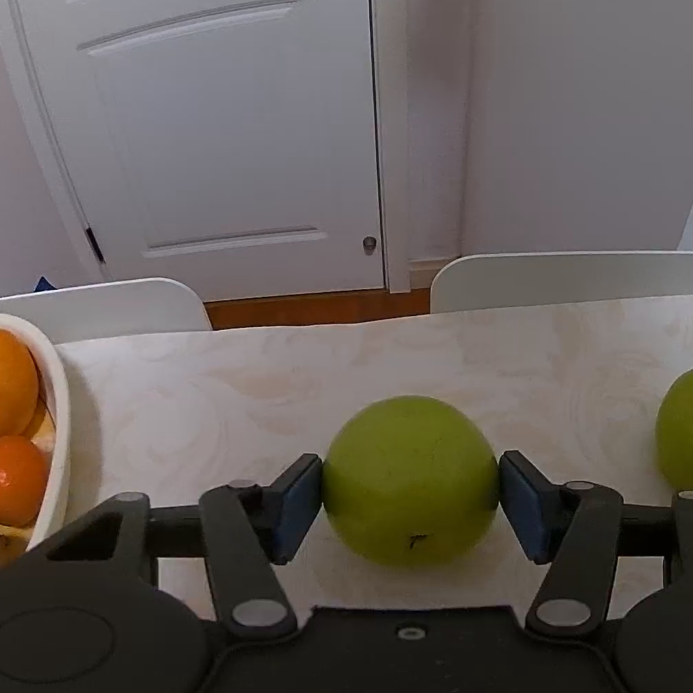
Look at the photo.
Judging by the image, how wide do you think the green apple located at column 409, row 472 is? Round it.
5 centimeters

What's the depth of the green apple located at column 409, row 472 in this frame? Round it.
13 centimeters

